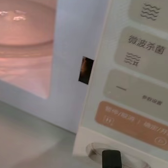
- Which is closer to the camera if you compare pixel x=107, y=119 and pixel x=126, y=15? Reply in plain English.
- Pixel x=126, y=15, I think.
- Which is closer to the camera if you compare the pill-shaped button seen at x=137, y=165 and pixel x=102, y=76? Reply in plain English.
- Pixel x=102, y=76, I think.
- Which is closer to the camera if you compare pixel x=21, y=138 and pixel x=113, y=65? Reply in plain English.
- Pixel x=113, y=65, I think.
